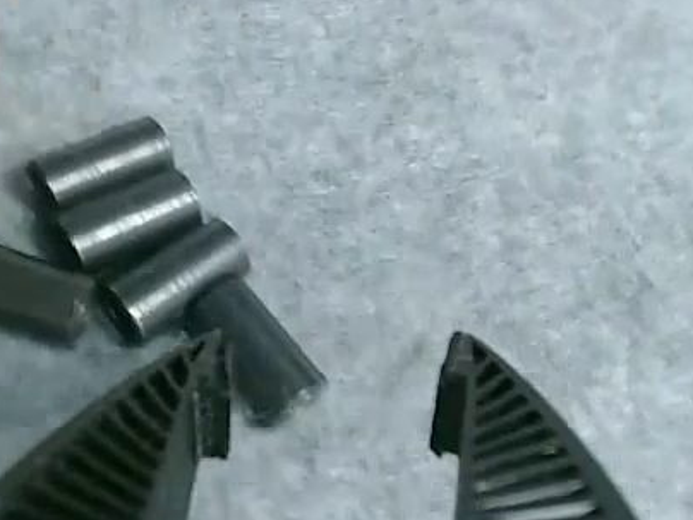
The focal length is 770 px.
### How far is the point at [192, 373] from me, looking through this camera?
Approx. 11.5 cm

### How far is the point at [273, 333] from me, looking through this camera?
Approx. 18.4 cm

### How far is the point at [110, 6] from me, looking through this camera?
Approx. 24.2 cm

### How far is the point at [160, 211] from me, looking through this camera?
Approx. 19.2 cm

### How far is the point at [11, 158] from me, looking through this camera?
Approx. 20.4 cm

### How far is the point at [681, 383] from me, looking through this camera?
Approx. 23.0 cm

